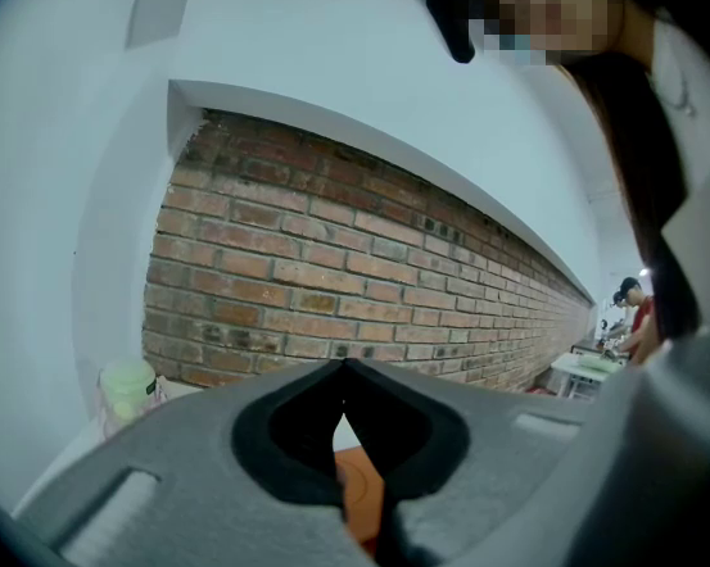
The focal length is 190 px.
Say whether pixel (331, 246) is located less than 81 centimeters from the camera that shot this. yep
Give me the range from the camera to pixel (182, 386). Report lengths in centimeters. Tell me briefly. The range from the camera to pixel (182, 386) is 34.4 centimeters.
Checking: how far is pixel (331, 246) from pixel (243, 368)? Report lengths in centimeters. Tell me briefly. Straight-line distance, pixel (331, 246) to pixel (243, 368): 37.3 centimeters.
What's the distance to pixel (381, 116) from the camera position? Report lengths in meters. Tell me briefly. Pixel (381, 116) is at a depth of 0.342 meters.
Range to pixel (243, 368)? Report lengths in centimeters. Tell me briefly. The estimated depth of pixel (243, 368) from the camera is 41.0 centimeters.
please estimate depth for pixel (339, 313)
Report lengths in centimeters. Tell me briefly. The camera is separated from pixel (339, 313) by 49.4 centimeters.
